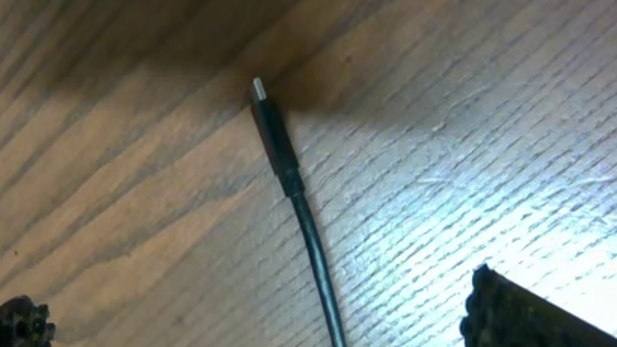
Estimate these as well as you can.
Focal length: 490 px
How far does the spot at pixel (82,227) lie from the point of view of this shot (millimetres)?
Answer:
167 mm
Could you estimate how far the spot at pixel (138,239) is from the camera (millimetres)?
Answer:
167 mm
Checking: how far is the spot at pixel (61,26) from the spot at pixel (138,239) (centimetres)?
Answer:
7.6 cm
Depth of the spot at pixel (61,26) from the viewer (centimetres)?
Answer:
14.7 cm
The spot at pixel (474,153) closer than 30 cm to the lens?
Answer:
yep
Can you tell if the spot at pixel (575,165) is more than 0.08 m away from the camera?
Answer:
yep
